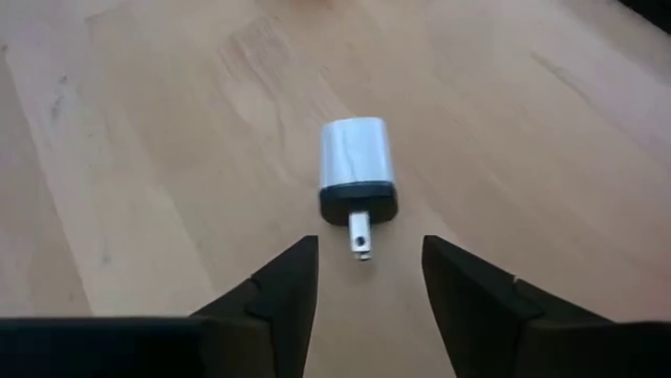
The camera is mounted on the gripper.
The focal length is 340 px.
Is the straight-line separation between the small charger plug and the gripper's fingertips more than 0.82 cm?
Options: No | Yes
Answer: Yes
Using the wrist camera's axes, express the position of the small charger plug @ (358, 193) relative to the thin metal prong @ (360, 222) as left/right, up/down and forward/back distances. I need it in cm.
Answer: 0.1 cm left, 1.0 cm up and 0.5 cm back
